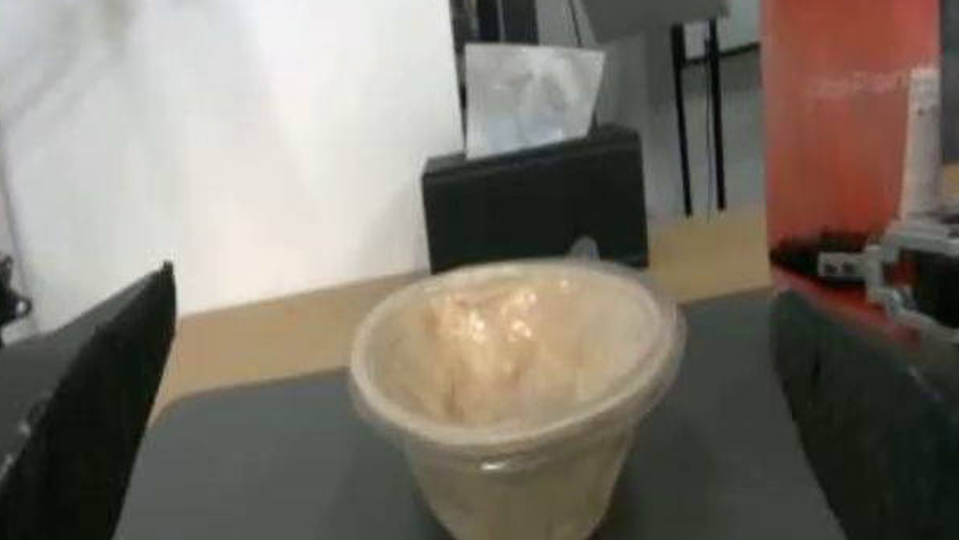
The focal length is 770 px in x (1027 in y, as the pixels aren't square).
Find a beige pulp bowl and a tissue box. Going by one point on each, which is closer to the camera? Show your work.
Beige pulp bowl: pixel (515, 378), depth ≈ 42.7 cm
Tissue box: pixel (524, 204), depth ≈ 67.7 cm
Comparison: 42.7 < 67.7
Closer: beige pulp bowl
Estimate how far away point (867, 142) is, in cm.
37.3
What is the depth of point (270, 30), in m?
0.821
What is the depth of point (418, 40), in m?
0.815
